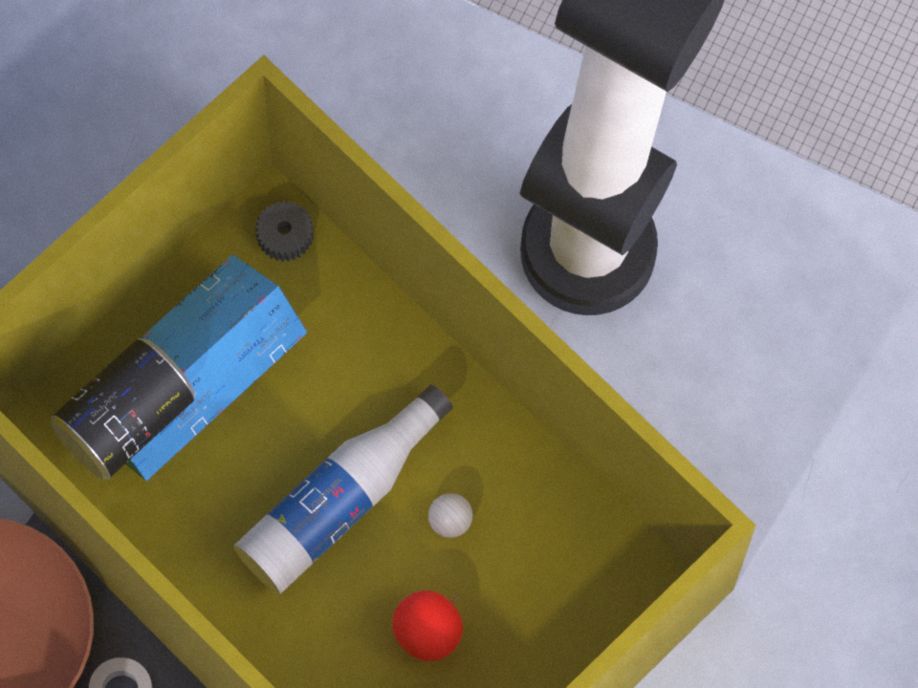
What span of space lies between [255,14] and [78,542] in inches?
22.16

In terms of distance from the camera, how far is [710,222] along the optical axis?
11.157 ft

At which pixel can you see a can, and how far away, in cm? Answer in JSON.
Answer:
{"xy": [122, 408], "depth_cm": 315.7}

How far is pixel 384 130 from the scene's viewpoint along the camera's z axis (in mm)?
3425

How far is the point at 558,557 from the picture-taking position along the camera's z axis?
3.295 metres

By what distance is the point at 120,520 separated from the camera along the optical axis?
10.828 feet

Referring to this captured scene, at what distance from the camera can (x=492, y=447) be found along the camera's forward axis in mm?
3327

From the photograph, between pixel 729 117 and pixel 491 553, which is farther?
pixel 729 117

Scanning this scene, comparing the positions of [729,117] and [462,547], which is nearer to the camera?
[462,547]

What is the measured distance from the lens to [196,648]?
10.236 feet

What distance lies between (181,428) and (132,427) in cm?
11.5

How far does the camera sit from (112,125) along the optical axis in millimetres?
3422

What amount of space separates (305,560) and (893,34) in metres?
1.467

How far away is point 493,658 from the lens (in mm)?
3265

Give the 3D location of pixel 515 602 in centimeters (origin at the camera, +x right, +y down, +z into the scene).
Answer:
(5.1, 23.2, 328.2)

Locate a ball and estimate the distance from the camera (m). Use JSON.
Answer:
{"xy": [450, 515], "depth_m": 3.266}

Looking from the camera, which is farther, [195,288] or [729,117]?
[729,117]

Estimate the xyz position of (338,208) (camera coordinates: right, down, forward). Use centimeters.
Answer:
(-11.0, -12.4, 333.8)

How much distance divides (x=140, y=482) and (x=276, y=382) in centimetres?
15.5
